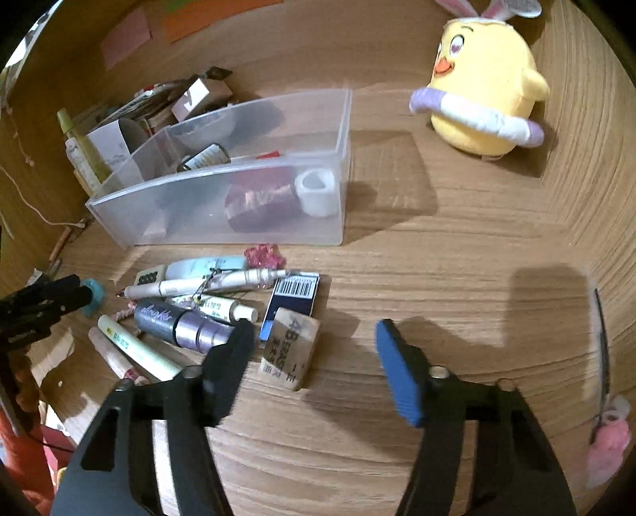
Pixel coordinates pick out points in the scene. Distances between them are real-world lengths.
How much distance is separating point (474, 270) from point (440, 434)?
130 millimetres

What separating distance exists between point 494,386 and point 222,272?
16.1 centimetres

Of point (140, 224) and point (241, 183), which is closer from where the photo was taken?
point (241, 183)

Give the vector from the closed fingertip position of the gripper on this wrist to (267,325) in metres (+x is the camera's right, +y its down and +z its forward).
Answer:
(-0.028, -0.001, 0.008)

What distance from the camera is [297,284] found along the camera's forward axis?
0.153 m

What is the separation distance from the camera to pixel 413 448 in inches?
3.49

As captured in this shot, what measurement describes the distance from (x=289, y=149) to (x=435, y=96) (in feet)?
0.591

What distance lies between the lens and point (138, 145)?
26.5 centimetres

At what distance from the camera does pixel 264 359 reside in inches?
4.71

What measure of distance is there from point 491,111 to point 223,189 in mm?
232

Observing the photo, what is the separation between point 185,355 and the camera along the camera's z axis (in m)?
0.140

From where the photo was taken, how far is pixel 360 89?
0.971 ft

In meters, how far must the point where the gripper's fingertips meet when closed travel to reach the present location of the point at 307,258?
0.060

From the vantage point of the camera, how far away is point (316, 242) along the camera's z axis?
0.177 meters

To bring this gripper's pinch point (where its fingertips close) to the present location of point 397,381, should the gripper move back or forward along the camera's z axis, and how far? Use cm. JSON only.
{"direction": "back", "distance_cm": 4.9}

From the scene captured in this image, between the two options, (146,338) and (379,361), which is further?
(146,338)

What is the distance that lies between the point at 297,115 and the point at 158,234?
19.3 cm

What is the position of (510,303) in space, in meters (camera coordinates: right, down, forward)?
(0.130, 0.026, 0.122)

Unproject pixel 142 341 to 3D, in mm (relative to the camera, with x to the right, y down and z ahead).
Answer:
(-122, 55, 137)

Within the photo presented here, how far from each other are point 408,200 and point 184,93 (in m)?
0.343

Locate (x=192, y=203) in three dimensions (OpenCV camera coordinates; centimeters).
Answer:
(-8.8, -4.3, 15.9)

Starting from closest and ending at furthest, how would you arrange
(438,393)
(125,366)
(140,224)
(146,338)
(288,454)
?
(438,393), (288,454), (125,366), (146,338), (140,224)

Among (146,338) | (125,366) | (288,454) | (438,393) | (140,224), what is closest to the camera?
(438,393)

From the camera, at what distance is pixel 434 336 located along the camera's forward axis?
0.406 ft

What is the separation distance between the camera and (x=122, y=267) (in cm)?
21.1

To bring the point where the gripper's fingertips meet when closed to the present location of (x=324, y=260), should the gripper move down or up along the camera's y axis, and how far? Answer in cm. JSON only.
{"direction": "up", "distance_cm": 3.9}
